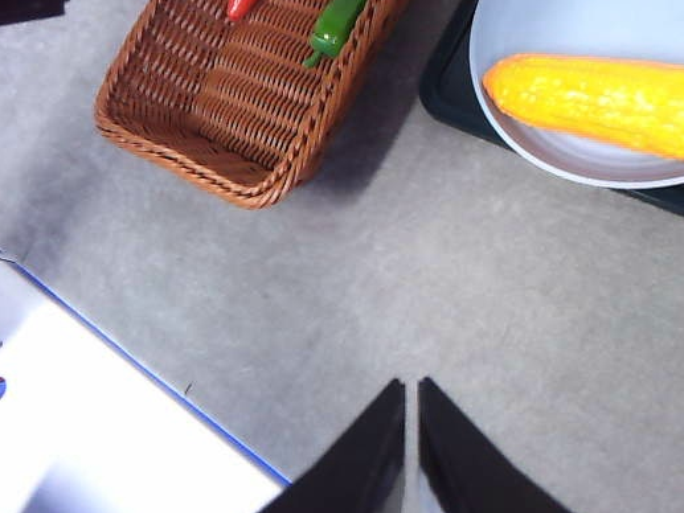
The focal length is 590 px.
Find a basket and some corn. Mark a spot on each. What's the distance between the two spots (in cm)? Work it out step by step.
Basket: at (208, 95), depth: about 46.7 cm
Corn: at (672, 111), depth: about 29.7 cm
Gap across the image: about 29.2 cm
Depth gap = 46.7 - 29.7 = 17.0 cm
Straight-line distance = sqrt(gap across the image^2 + depth gap^2) = sqrt(29.2^2 + 17.0^2) = 33.8 cm
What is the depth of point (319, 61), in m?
0.432
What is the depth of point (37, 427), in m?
0.464
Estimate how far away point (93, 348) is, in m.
0.463
